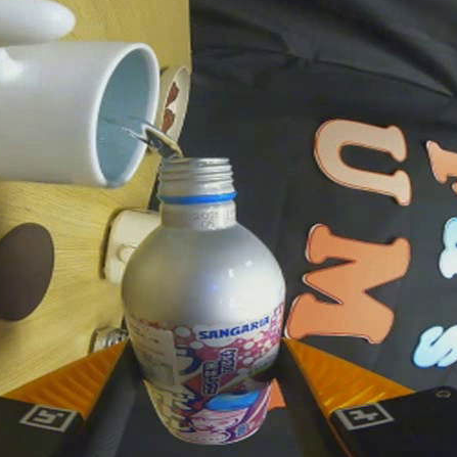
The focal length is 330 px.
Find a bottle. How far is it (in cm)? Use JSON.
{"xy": [204, 278], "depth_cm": 10.4}
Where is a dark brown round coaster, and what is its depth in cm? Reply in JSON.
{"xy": [28, 240], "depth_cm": 23.2}
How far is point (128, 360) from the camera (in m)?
0.13
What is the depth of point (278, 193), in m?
0.81
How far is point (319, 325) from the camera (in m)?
0.78
